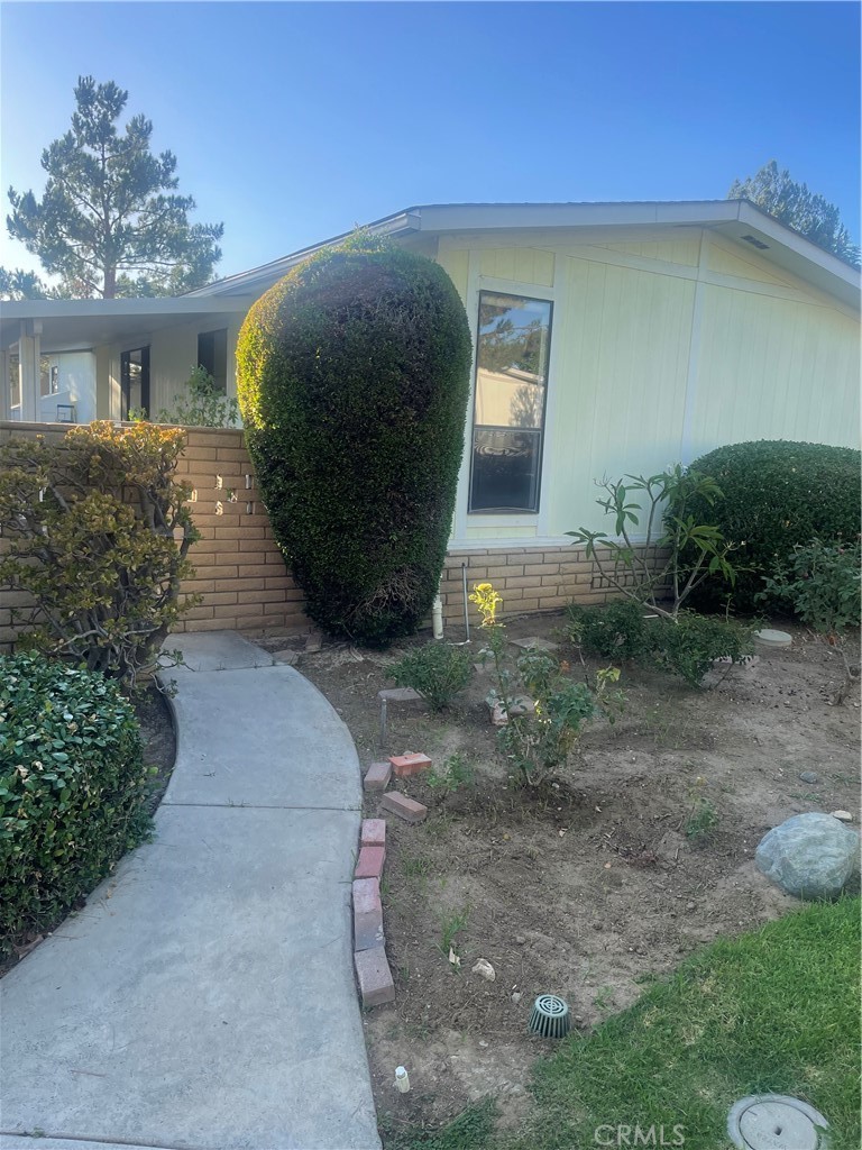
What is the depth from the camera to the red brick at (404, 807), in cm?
365.0
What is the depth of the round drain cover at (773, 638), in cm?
715.6
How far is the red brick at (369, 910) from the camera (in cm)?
283.8
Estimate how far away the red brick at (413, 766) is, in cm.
410.2
